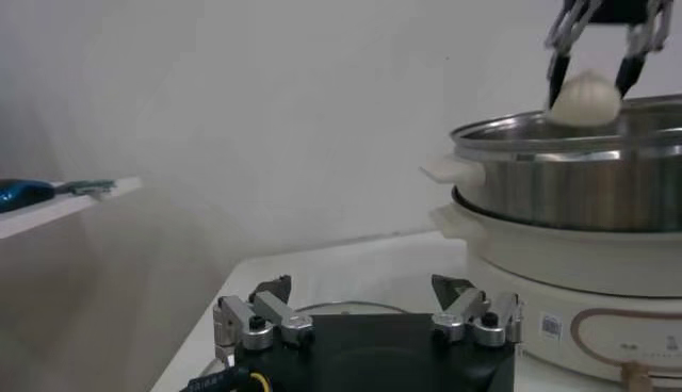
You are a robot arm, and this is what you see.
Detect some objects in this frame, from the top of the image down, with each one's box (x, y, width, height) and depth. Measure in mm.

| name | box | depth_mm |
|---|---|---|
| white electric steamer pot | [422, 96, 260, 292] | 263 |
| white shelf | [0, 177, 142, 62] | 381 |
| blue object | [0, 179, 56, 34] | 434 |

